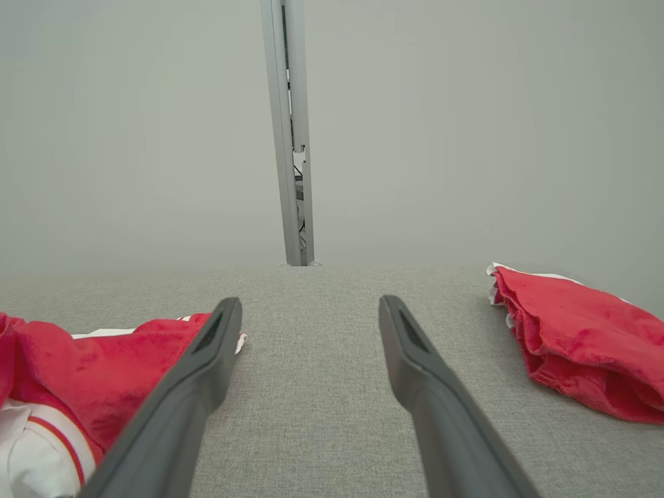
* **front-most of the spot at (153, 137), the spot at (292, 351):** spot at (292, 351)
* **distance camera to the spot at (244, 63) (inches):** 24.4
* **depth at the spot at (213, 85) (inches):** 24.9
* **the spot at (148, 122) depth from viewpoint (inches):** 25.7
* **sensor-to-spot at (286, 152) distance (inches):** 27.1
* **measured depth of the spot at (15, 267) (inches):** 30.4
